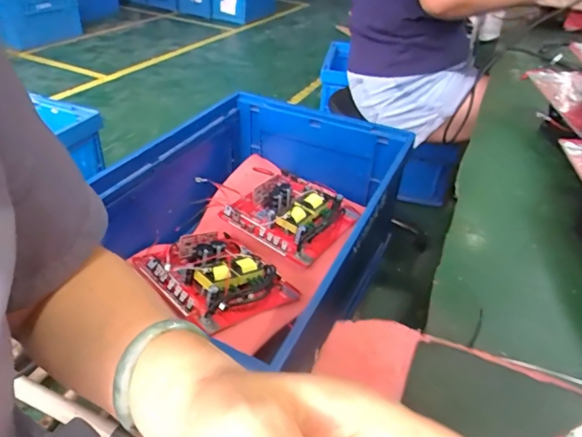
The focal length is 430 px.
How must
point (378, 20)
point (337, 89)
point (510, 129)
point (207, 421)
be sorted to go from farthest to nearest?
point (337, 89) > point (378, 20) > point (510, 129) > point (207, 421)

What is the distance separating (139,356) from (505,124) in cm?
47.9

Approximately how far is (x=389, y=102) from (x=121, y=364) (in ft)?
3.200

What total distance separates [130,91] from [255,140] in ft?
5.149

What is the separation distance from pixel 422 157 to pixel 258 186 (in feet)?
3.024

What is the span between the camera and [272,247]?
0.718 meters

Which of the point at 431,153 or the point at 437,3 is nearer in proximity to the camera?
the point at 437,3

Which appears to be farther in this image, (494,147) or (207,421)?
(494,147)

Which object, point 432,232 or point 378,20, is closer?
point 378,20

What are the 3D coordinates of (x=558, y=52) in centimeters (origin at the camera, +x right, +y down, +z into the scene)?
(40.6, -25.1, 65.7)

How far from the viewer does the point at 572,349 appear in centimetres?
25.2

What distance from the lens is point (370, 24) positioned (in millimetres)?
1014

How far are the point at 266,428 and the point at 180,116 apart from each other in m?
2.145

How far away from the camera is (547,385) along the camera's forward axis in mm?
204

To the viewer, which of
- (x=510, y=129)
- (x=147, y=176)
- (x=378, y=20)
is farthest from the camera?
(x=378, y=20)

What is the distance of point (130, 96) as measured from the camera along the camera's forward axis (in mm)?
2183

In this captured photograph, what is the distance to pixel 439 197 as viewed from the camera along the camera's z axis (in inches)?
65.64

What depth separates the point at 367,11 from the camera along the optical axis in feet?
3.267

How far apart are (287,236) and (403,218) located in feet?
3.293

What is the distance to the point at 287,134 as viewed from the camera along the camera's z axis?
851mm

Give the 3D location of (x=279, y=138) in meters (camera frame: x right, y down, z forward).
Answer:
(-0.024, -0.160, 0.864)

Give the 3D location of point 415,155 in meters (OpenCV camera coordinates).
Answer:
(0.447, -0.225, 1.556)

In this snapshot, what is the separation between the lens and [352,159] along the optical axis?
82.1 cm
